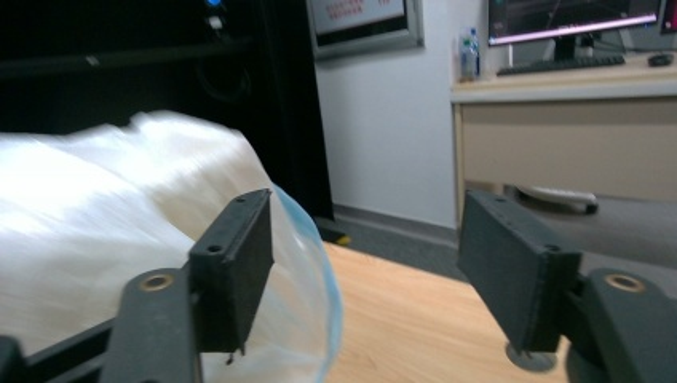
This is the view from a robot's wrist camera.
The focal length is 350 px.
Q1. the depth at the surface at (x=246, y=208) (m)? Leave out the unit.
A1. 0.09

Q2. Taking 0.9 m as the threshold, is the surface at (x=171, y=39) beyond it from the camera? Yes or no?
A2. Yes.

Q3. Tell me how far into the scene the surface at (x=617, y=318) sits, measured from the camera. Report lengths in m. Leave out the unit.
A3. 0.06

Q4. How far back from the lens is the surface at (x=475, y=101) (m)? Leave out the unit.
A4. 1.36

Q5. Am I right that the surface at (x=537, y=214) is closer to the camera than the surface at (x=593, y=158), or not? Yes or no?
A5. No.

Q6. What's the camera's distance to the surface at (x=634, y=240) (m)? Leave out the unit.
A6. 1.43

